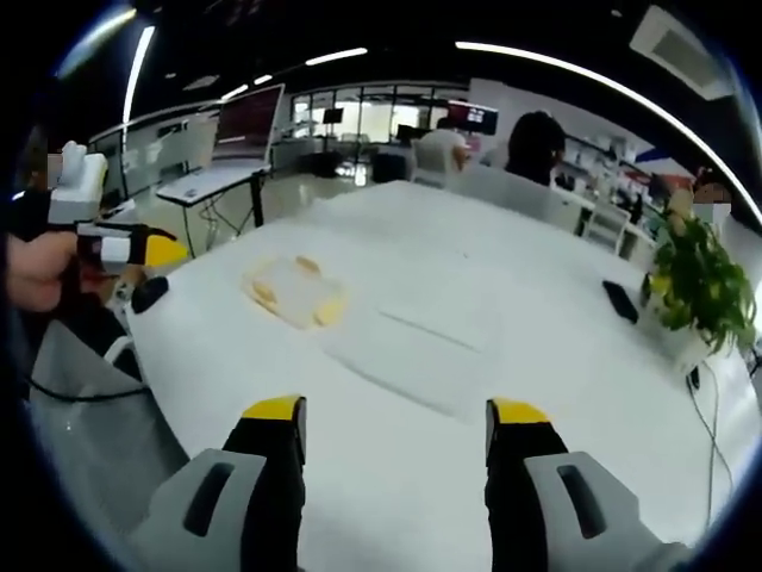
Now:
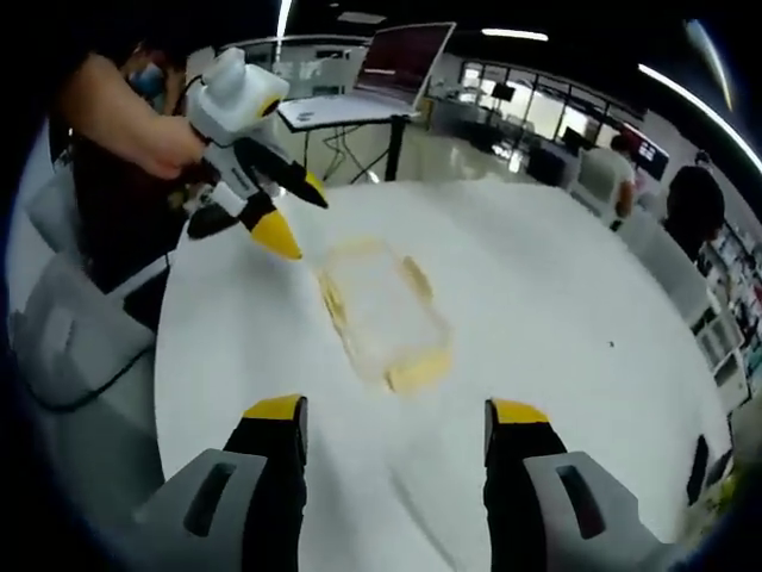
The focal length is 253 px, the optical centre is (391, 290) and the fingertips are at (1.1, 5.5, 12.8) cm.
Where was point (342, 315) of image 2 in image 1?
[272, 299]
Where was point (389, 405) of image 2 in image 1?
[322, 334]
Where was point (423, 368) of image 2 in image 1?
[333, 309]
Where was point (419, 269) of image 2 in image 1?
[308, 258]
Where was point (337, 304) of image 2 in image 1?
[266, 294]
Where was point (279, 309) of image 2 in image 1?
[228, 316]
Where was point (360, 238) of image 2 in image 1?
[261, 262]
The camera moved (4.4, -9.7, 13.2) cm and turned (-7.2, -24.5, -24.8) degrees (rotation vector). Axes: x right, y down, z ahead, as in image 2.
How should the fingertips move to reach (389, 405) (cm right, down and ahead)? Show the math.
Match in image 1: (322, 334)
Lens distortion: too large to triangulate
Depth ≈ 20.2 cm
Right of the camera ≈ -0.2 cm
Down from the camera ≈ 10.0 cm
From the fingertips = (right, down, depth) - fingertips = (-0.2, 10.0, 20.2) - (1.1, 5.5, 12.8) = (-1.3, 4.5, 7.4) cm
Between the fingers? no
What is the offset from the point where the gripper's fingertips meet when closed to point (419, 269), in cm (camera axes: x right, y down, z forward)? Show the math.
Match in image 1: (308, 258)
Lens distortion: too large to triangulate
Depth ≈ 27.2 cm
Right of the camera = (x - centre x) · depth / focal length = (419 - 391) · 27.2 / 253 = 3.0 cm
Down from the camera = (y - centre y) · depth / focal length = (269 - 290) · 27.2 / 253 = -2.3 cm
From the fingertips = (right, down, depth) - fingertips = (3.0, -2.3, 27.2) - (1.1, 5.5, 12.8) = (1.9, -7.8, 14.4) cm
Between the fingers? no
